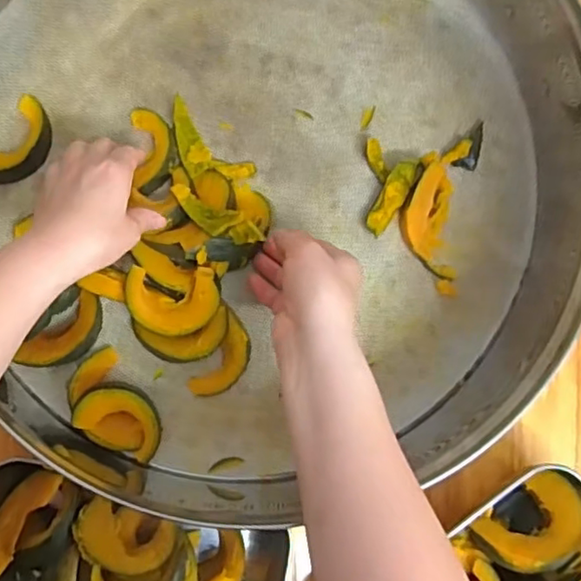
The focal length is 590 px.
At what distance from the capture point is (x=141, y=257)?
479mm

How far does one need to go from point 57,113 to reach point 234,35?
0.17 m

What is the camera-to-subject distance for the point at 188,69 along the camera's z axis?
50.4 centimetres

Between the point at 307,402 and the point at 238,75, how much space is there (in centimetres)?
29.6

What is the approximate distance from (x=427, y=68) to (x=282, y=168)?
0.503 ft

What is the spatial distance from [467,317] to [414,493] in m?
0.23

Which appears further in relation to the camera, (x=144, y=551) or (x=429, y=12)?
(x=429, y=12)

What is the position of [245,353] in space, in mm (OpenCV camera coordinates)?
(-40, 52, 502)

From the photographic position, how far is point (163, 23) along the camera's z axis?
1.640ft

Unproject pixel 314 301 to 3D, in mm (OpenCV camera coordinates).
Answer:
(14, 7, 392)

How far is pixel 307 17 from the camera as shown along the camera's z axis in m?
0.52

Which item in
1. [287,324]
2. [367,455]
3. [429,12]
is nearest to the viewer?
[367,455]

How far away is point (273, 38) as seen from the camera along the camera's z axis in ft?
1.69

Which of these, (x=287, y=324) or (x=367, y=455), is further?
(x=287, y=324)

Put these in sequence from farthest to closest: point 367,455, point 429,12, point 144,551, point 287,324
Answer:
point 429,12, point 144,551, point 287,324, point 367,455

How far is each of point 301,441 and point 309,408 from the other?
0.067 feet

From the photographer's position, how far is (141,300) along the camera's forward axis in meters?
0.47

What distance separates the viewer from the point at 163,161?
48.8 centimetres

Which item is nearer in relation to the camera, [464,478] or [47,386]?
[47,386]

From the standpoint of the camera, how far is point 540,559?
1.598ft

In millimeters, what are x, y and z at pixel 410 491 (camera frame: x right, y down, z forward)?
(63, 110, 346)

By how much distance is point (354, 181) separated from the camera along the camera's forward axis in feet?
1.73

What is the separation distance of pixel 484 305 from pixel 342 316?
20.0cm
